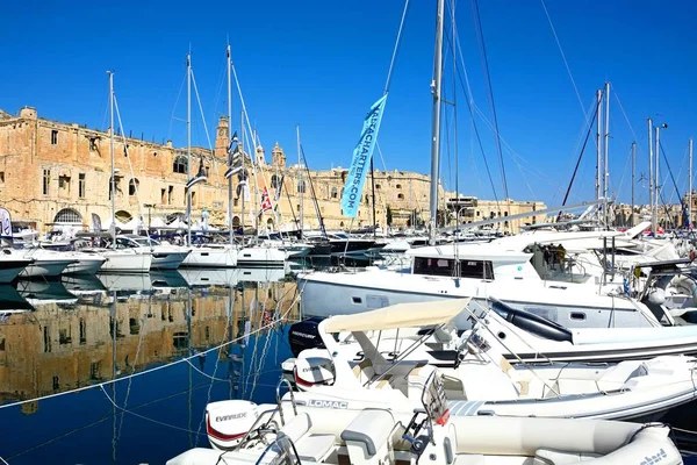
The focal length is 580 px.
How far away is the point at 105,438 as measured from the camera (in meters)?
7.08

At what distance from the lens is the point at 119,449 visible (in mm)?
6707

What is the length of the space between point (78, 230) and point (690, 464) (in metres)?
40.7

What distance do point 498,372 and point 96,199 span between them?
42.9 m

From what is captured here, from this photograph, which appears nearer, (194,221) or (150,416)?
(150,416)

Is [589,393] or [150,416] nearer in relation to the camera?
[589,393]

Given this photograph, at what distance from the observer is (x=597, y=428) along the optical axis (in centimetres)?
444

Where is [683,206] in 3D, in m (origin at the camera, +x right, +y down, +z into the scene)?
(20.73, -1.62, 36.03)

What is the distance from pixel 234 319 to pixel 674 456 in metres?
13.6

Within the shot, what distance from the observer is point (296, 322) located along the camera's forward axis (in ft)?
39.2

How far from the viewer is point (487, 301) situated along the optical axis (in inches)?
422

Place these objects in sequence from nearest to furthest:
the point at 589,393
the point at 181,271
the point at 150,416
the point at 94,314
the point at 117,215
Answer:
the point at 589,393
the point at 150,416
the point at 94,314
the point at 181,271
the point at 117,215

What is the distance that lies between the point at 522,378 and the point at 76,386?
7.07 m

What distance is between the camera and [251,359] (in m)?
11.2

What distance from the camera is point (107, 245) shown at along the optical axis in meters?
33.4

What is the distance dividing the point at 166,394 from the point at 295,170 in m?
61.8

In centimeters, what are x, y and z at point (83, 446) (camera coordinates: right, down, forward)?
(-311, 251, 683)

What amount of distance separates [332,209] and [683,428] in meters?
63.7

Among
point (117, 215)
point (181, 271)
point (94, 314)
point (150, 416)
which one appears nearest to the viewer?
point (150, 416)

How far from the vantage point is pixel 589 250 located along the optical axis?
1452 centimetres

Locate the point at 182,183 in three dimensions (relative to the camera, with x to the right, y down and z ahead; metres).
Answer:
(-14.94, -4.46, 52.56)

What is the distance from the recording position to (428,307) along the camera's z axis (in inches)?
284

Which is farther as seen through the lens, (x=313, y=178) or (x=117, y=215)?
(x=313, y=178)
